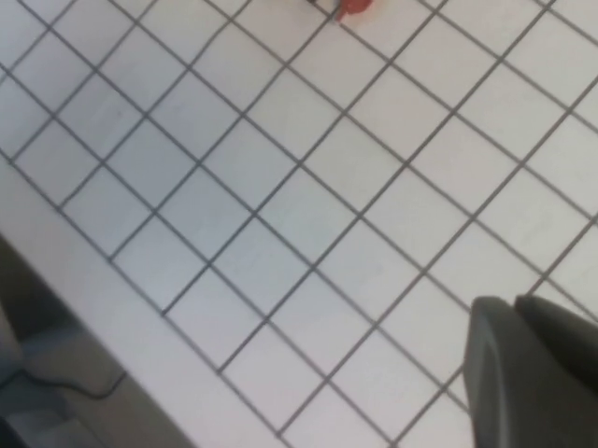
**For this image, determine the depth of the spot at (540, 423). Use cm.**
7.0 cm

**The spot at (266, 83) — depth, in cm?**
34.5 cm

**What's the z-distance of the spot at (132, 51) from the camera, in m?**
0.364 m

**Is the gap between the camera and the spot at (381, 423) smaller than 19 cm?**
no

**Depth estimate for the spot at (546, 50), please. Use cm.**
32.3 cm

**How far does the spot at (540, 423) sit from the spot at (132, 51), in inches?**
13.8 in

